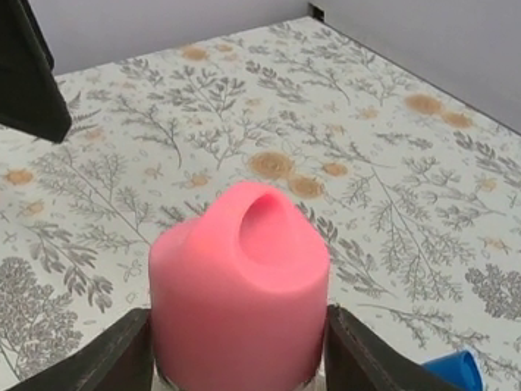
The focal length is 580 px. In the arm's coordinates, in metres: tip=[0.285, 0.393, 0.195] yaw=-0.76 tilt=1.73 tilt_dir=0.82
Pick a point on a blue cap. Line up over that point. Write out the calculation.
Blue cap: at (458, 369)
Where the gripper would land: (237, 321)
Gap right in the picture ~ 0.076 m
Gap up in the picture ~ 0.020 m (measured in the arm's xy plane; from this camera angle, the point appears below the landing spot)
Picture right, in the arm's axes = (cos(yaw), sin(yaw)) = (cos(-0.76), sin(-0.76)) = (0.725, -0.689)
Picture up, in the arm's axes = (-sin(yaw), cos(yaw)) = (0.689, 0.725)
Move = gap right * picture right + gap up * picture up = 0.076 * (0.725, -0.689) + 0.020 * (0.689, 0.725) = (0.069, -0.038) m
Goal = tip + move = (0.285, 0.393) + (0.069, -0.038) = (0.354, 0.355) m
Distance to move = sqrt(0.069**2 + (-0.038)**2) = 0.079 m
Already lined up (within 0.02 m)? 0.079 >= 0.02, so no
